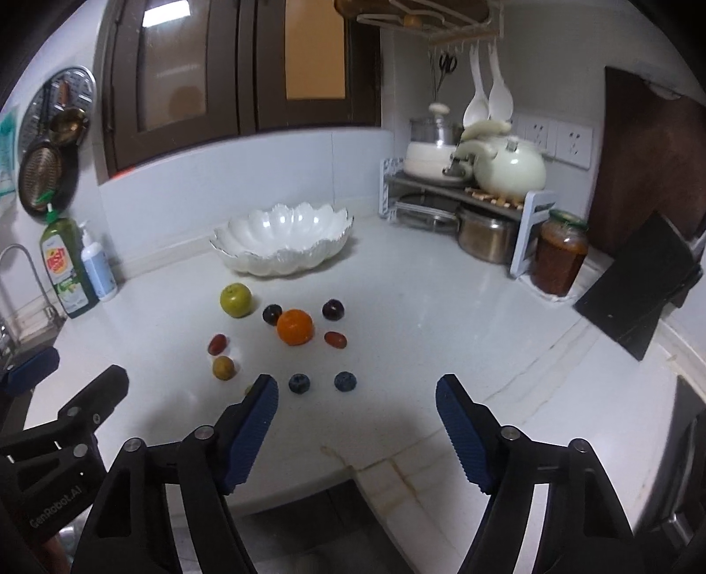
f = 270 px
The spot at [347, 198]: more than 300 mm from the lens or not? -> Yes.
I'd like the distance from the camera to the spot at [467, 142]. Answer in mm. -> 416
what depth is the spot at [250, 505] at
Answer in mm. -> 173
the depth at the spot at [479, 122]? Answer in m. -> 0.407
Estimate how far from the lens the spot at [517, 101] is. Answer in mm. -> 419
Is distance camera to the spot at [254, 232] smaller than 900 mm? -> Yes.
